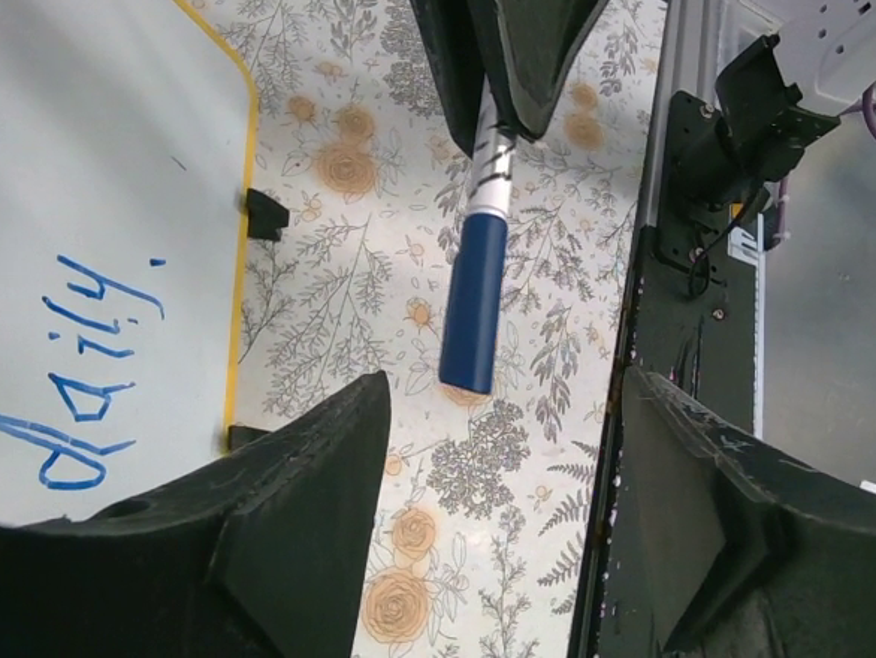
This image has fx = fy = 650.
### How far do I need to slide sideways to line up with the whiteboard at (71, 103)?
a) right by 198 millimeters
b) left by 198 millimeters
b

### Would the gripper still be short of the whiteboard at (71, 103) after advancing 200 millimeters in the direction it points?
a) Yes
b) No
b

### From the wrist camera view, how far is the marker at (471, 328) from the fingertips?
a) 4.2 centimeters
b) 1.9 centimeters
b

